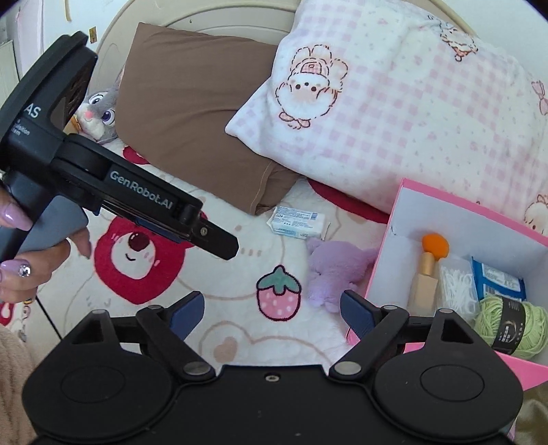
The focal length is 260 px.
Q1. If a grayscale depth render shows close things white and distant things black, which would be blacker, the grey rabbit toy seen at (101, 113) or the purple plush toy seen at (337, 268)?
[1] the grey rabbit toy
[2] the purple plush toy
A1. 1

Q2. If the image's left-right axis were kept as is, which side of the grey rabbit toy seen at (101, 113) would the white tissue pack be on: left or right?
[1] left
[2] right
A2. 2

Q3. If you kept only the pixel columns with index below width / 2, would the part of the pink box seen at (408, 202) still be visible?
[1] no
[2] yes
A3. 1

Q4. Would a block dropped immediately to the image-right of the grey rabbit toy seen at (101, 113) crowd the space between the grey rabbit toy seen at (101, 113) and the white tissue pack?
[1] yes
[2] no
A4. 1

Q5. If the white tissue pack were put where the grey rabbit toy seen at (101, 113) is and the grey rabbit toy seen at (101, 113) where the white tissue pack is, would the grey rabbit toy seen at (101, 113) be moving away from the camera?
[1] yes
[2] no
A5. 2

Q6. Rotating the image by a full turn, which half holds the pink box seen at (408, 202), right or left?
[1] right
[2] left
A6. 1

